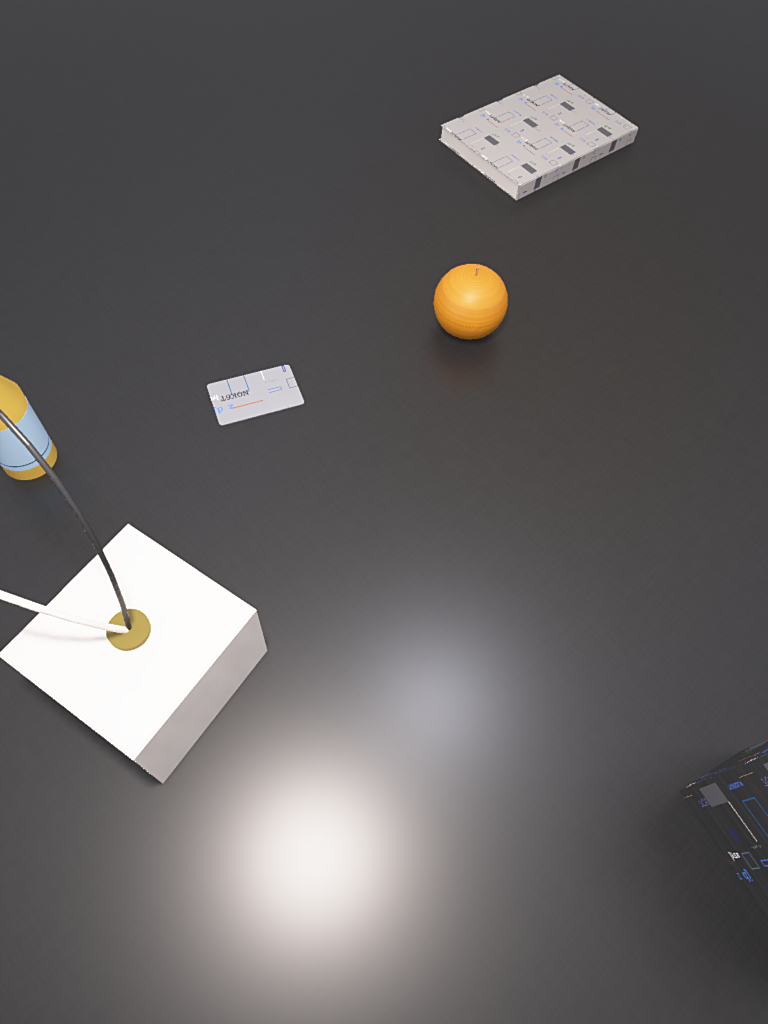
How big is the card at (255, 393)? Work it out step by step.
Real size ≈ 8.6 cm
Endpoints: (213, 405), (296, 383)
Apparent size = √((296 − 213)² + (405 − 383)²) = 86 px
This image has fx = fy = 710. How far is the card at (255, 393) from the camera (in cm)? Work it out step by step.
Distance = focal length × real size / apparent size = 710 × 8.6 / 86 = 71.0 cm
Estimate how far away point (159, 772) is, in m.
0.504
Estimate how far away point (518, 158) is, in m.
0.897
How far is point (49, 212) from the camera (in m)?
0.832
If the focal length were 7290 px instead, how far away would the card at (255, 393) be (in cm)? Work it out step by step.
Distance = focal length × real size / apparent size = 7290 × 8.6 / 86 = 729.0 cm
